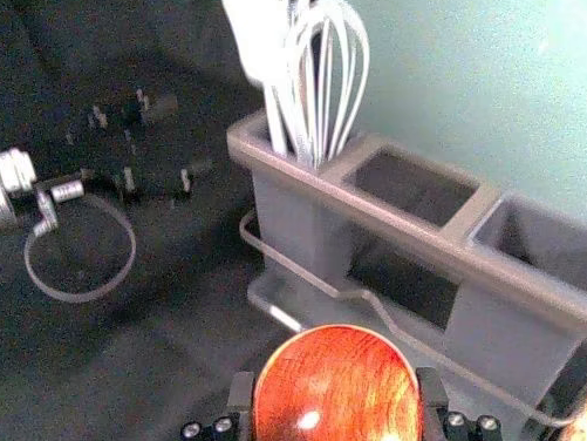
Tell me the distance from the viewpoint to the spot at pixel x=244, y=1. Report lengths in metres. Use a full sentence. Looking through the camera, the spot at pixel x=244, y=1 is about 0.234 metres away.
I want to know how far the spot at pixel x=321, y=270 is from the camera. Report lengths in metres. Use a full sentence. Seen from the camera, the spot at pixel x=321, y=270 lies at a depth of 0.326 metres.
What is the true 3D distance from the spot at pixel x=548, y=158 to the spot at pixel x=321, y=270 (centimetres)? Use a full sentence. The spot at pixel x=548, y=158 and the spot at pixel x=321, y=270 are 60.8 centimetres apart.
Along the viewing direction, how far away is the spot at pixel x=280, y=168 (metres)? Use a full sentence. Along the camera's viewing axis, the spot at pixel x=280, y=168 is 0.267 metres out.
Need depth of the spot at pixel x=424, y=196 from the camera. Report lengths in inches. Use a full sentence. From where the picture was taken, the spot at pixel x=424, y=196 is about 10.1 inches away.
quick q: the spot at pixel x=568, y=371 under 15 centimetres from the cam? No
